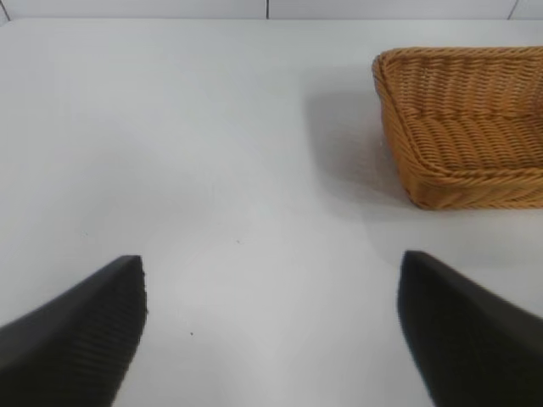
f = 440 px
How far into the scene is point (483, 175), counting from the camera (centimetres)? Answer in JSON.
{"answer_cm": 38.7}
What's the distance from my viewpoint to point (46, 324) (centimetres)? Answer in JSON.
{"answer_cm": 8.2}
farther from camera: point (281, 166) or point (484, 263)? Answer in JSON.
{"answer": "point (281, 166)"}
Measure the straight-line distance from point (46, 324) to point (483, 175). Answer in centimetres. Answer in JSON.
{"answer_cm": 38.0}
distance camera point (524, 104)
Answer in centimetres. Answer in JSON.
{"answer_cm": 54.0}
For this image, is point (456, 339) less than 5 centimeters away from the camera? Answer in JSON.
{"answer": false}
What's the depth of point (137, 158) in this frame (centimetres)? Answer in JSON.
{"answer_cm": 48.5}
